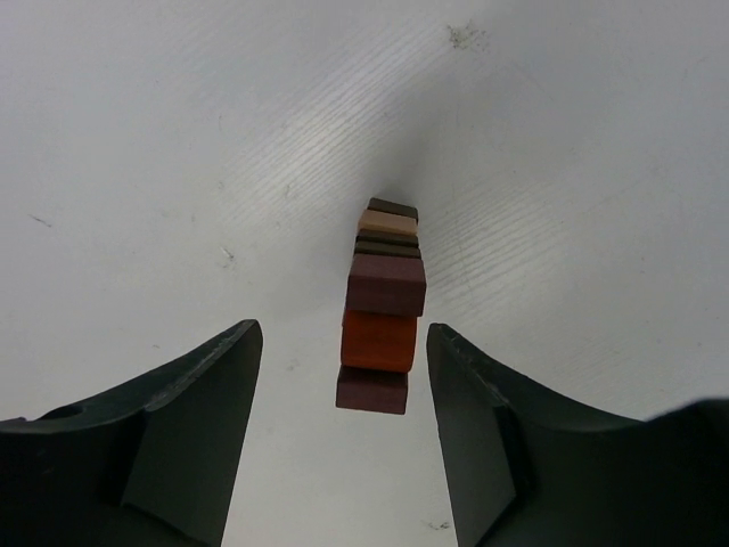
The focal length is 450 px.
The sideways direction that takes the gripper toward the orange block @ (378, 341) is right.
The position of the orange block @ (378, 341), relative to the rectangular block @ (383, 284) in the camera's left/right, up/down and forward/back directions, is 0 cm left, 2 cm down and 1 cm forward.
